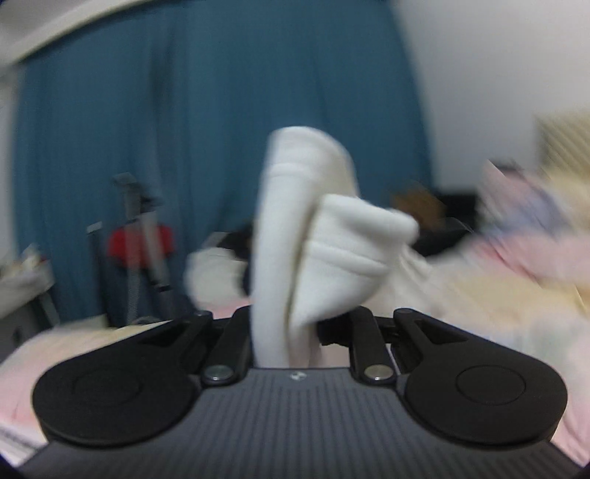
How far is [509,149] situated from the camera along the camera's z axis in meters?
1.11

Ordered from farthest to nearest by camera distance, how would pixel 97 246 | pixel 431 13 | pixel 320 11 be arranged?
pixel 320 11
pixel 431 13
pixel 97 246

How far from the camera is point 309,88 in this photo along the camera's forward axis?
5.178 ft

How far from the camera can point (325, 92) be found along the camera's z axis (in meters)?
1.60

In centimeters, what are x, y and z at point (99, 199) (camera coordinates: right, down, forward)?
(-125.7, -18.7, 136.7)

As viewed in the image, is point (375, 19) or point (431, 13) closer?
point (431, 13)

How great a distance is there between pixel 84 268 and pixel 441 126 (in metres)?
2.59

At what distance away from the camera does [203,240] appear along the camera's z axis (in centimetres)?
153.9

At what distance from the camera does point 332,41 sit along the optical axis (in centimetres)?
155.7

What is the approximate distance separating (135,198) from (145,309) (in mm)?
644

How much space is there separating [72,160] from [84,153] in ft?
0.39

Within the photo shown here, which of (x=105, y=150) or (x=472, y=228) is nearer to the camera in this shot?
(x=472, y=228)

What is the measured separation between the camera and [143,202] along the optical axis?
3.989ft

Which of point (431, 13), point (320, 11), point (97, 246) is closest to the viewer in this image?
point (97, 246)

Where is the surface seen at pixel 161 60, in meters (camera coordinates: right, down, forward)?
(-0.901, -1.102, 1.359)

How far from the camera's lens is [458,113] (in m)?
1.42

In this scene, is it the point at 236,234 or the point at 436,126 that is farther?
the point at 436,126

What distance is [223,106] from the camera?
1484 mm

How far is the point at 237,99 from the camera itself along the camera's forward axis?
1498 mm

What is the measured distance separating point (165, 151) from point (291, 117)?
793 mm

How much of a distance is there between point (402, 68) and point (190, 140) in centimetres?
157.5

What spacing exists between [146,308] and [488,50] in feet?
8.05

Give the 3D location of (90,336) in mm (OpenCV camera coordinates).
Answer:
(-533, 271, 504)
